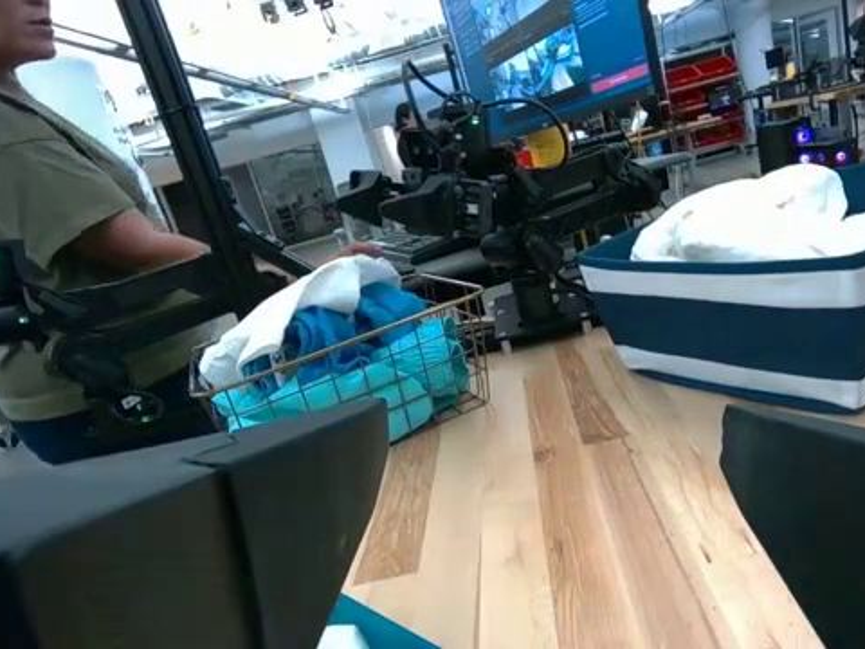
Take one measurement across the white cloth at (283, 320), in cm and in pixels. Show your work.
True size ≈ 20.7 cm
Opposite edges: (200, 370), (385, 260)
Size in the image = √((385 − 200)² + (370 − 260)²) = 215 px
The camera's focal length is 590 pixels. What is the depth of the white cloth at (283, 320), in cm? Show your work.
Depth = focal length × true size / size in the image = 590 × 20.7 / 215 = 56.8 cm
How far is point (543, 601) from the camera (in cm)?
34.6
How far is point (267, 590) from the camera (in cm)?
7.2
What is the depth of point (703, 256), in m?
0.503
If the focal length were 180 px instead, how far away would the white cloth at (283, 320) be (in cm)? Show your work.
Depth = focal length × true size / size in the image = 180 × 20.7 / 215 = 17.3 cm
